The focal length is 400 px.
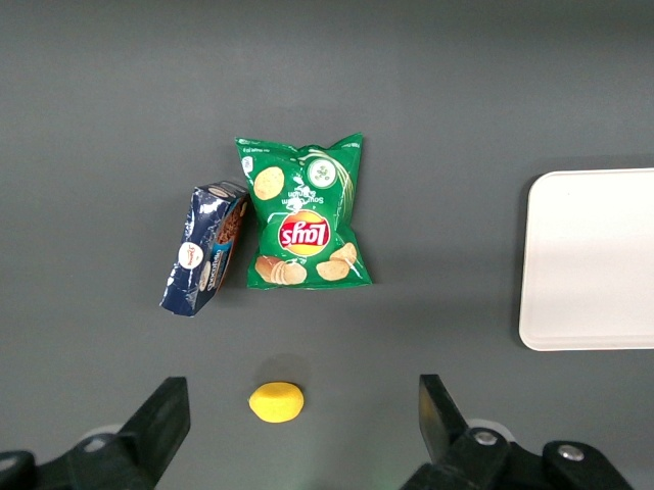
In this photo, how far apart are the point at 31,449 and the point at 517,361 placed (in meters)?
0.79

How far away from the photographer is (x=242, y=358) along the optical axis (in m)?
0.60

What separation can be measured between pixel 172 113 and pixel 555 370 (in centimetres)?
66.4

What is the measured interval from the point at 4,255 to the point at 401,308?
536mm

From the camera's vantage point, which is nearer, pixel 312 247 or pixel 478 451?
pixel 478 451

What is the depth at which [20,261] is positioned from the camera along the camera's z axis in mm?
563

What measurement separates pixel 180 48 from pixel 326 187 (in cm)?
25.8

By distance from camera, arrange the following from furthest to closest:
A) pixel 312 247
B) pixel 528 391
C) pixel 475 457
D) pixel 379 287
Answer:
pixel 528 391 → pixel 379 287 → pixel 312 247 → pixel 475 457

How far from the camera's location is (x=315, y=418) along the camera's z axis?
623 mm

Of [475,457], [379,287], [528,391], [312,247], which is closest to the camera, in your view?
[475,457]

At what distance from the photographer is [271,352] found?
1.958 ft

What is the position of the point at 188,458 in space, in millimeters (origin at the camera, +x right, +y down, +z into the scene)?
(-232, 343, 647)

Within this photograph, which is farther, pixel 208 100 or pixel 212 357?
pixel 212 357

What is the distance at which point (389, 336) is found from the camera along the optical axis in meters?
0.59

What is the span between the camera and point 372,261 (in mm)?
561

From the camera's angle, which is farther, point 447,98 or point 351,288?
point 351,288

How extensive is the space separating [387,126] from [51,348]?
59.1cm

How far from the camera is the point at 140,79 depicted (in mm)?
508

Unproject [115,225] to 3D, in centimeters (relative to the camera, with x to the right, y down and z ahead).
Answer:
(-29.9, -3.5, 55.1)

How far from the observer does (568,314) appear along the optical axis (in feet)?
1.89

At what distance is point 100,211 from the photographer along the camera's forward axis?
1.792ft

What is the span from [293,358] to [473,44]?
49.6 cm

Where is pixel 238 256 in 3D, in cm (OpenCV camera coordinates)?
(-13.0, 0.9, 56.4)
